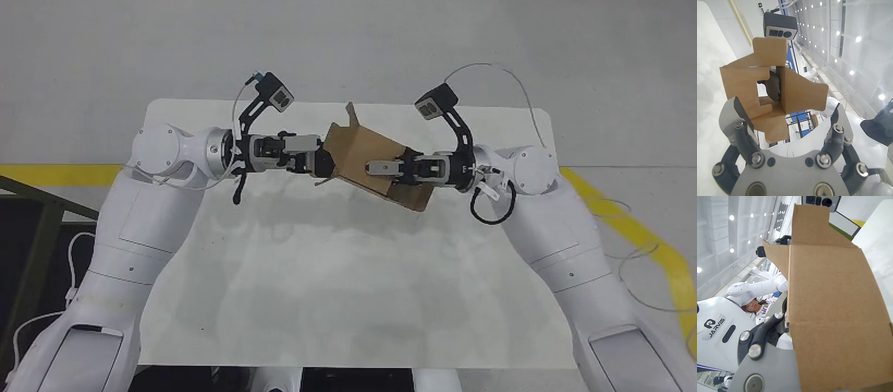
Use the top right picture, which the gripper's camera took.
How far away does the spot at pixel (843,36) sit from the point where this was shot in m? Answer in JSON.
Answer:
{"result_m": 4.28}
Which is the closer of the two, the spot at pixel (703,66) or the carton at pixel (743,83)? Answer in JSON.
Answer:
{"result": "carton at pixel (743,83)"}
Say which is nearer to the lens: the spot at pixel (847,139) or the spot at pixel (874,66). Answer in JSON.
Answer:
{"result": "spot at pixel (847,139)"}
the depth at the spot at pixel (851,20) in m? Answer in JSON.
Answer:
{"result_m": 3.57}
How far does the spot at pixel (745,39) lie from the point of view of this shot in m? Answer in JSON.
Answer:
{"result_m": 2.26}
